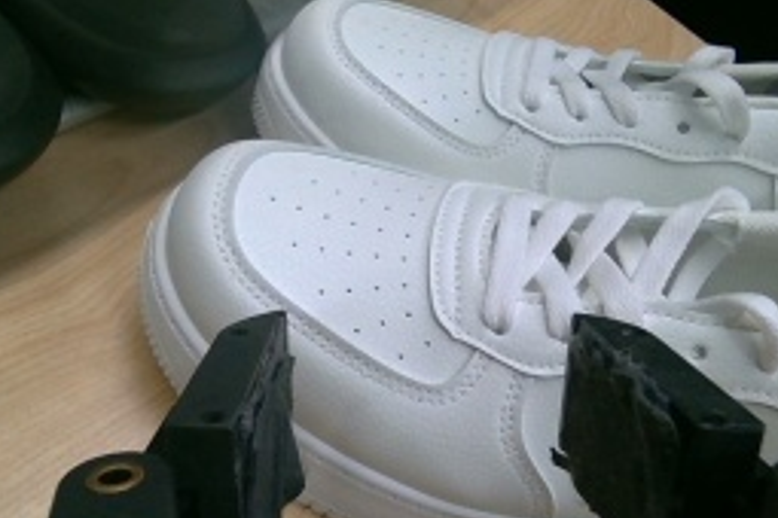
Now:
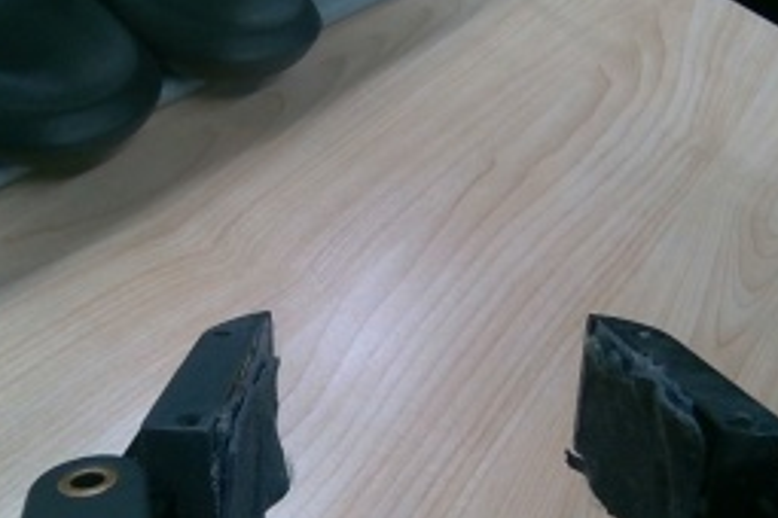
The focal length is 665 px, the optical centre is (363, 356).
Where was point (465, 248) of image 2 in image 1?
hidden
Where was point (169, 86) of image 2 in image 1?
[72, 108]
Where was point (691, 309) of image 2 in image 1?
hidden
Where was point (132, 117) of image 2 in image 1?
[15, 157]
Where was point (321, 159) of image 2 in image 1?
hidden
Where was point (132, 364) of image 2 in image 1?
out of view
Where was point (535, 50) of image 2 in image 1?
hidden
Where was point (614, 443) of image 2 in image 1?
on the gripper
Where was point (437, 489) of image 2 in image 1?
out of view
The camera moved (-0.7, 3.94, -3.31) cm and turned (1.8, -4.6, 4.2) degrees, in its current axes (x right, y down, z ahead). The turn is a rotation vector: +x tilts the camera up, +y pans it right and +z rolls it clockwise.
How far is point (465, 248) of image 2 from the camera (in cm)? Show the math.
In image 1: hidden, so can't triangulate
Estimated depth ≈ 27.5 cm
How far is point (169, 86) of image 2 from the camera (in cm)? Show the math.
In image 1: (72, 108)
Lens distortion: small
With the camera's turn undone = (72, 108) rotated by (-1.8, 4.6, -4.2) degrees = (121, 158)
Parallax in y = 158 - 86 = 72 px
Pixels from centre = 158 - 356 = -198 px
Depth = (focal length · move down - pixels from centre · move ahead) / parallax = (665 · 3.94 - (-198) · (-3.31)) / 72 = (2620.1 - 655.38) / 72 = 1964.72 / 72 = 27.3 cm
